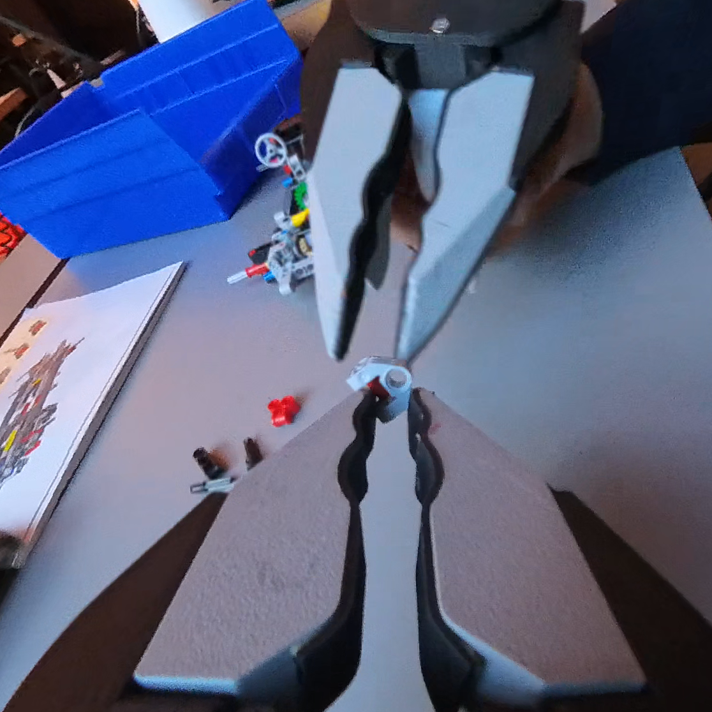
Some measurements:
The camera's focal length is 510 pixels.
Q: How far does the camera sit from the point at (672, 23)? Measure in centimeters. Leave out the unit.
A: 26.1
Q: Which has the larger depth value, the point at (386, 197) or the point at (568, 508)?
A: point at (386, 197)
Q: Find the distance between the point at (304, 391) and the camera. Measure in centimeters. Leave out the unit.
A: 28.3
Q: Check the photo: how much farther is the point at (26, 279) than the point at (614, 455)? Measure in centimeters. Leave out the unit.
A: 46.9
Q: The point at (633, 83) is how far from the camera? Measure in centimeters. Leave out the unit.
A: 26.7
